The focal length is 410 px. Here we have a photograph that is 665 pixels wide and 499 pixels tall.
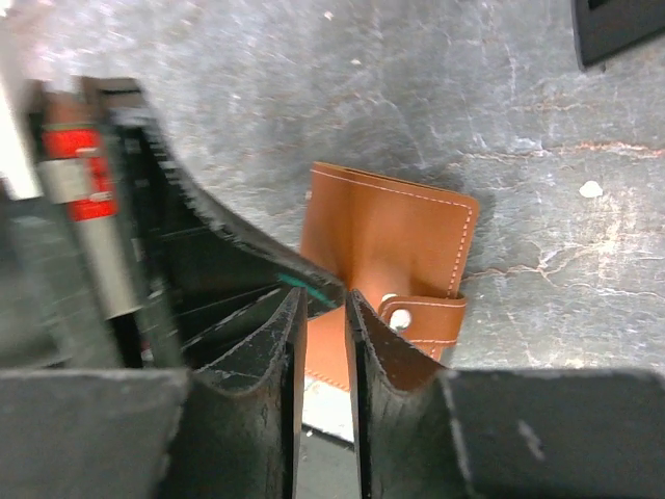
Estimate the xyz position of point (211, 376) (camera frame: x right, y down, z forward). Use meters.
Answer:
(-0.022, 0.023, 0.074)

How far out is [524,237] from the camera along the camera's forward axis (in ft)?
0.552

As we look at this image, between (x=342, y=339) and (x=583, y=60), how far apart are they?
143 mm

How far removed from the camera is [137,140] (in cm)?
10.0

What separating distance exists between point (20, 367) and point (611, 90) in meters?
0.209

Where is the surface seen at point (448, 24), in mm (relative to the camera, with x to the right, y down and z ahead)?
(48, -93, 166)

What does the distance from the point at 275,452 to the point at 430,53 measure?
0.163 m

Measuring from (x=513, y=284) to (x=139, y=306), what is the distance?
0.145 m

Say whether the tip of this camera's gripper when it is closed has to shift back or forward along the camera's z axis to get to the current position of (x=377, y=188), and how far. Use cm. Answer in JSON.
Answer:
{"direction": "forward", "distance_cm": 2.5}

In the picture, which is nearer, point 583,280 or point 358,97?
point 583,280

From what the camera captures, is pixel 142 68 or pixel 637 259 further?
pixel 142 68

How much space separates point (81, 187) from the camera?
8.7cm

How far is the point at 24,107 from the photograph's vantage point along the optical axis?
87mm

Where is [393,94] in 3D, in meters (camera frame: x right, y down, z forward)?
(0.028, -0.070, 0.181)

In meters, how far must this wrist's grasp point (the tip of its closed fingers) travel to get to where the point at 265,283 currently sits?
0.025

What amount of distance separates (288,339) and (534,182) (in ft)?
0.401

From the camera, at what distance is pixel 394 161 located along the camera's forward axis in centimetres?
18.7

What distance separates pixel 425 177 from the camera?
18.2cm

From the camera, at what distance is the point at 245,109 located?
8.55 inches

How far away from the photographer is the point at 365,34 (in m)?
0.182

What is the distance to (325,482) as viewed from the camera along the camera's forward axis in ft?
0.786

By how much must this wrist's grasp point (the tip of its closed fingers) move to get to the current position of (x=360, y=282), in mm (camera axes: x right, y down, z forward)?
(15, -3, 37)

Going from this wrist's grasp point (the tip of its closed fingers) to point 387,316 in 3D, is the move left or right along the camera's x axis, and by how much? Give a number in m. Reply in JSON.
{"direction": "right", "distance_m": 0.027}

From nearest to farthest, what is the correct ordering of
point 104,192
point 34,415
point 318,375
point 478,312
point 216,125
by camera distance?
point 34,415 → point 104,192 → point 478,312 → point 318,375 → point 216,125

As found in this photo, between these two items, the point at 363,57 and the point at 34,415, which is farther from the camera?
the point at 363,57

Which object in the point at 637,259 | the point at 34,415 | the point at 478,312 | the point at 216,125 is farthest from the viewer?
the point at 216,125
